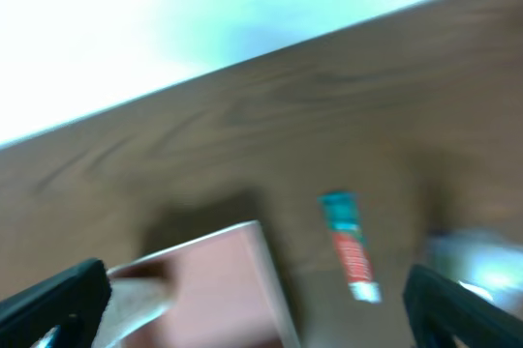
please estimate depth for the toothpaste tube near (337,201)
Use centimeters. A rough figure will do. Format: JSON
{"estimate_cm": 45}
How far should the hand move laterally to line up with the toothpaste tube near (337,201) in centimeters? A rough figure will do. Format: JSON Count left as positive.
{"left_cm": -12}
